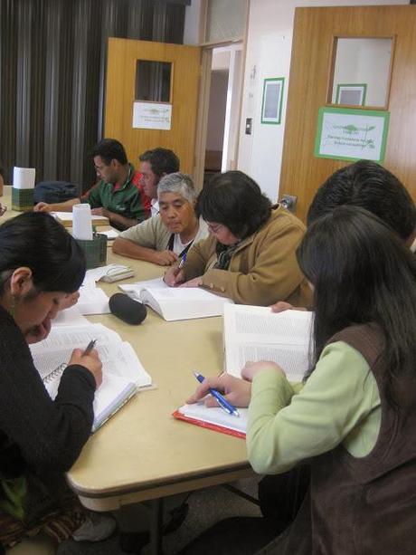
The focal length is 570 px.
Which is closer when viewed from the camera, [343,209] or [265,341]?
[343,209]

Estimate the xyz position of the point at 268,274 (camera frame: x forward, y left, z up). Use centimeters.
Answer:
(205, -22, 1)

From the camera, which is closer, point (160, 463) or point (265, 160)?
point (160, 463)

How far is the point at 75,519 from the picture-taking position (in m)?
1.25

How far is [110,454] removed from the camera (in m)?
1.09

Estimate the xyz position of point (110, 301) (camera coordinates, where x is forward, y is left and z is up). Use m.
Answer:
(1.91, 0.32, -0.08)

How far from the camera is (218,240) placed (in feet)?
7.77

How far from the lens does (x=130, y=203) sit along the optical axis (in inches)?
161

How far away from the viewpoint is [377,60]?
10.4ft

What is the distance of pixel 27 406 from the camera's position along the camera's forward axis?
103 centimetres

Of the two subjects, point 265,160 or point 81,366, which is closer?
point 81,366

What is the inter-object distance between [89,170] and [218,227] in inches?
157

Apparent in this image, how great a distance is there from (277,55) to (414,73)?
1610 mm

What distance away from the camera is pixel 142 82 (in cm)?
564

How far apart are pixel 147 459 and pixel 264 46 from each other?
3.92m

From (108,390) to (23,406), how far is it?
270mm

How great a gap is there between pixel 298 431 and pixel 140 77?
206 inches

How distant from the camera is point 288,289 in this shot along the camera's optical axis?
81.7 inches

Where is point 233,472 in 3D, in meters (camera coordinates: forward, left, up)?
(1.10, -0.05, -0.37)

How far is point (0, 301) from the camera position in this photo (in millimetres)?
1122

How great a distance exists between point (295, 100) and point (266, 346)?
2036mm

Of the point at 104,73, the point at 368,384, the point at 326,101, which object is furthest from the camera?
the point at 104,73

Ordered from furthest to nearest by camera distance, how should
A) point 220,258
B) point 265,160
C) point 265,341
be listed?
point 265,160 > point 220,258 > point 265,341
